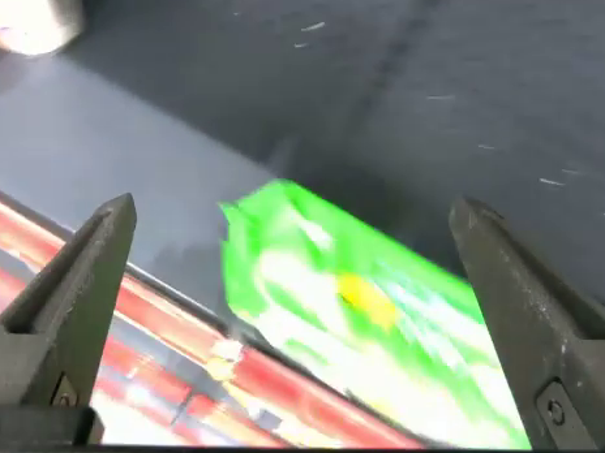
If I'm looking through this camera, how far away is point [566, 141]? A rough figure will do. The depth of point [566, 141] is 43cm.
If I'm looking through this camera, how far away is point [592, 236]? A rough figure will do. The depth of point [592, 236] is 45cm.
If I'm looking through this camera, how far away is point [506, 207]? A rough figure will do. The depth of point [506, 207] is 43cm.
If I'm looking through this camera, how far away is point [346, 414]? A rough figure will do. The depth of point [346, 414] is 30cm.
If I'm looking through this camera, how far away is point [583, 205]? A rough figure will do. The depth of point [583, 205] is 46cm.
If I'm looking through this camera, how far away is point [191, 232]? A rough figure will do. The depth of point [191, 232] is 32cm.
